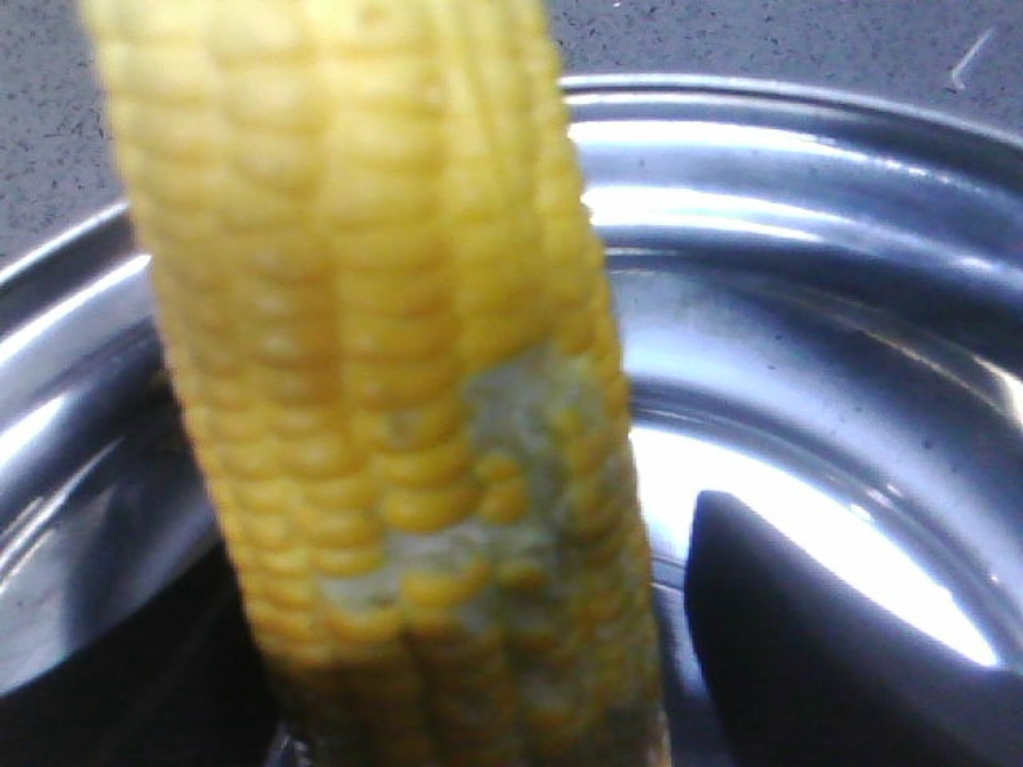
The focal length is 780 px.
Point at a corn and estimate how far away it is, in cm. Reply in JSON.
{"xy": [349, 171], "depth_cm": 6.3}
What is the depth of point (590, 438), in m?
0.079
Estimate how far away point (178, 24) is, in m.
0.061
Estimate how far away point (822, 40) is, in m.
0.266
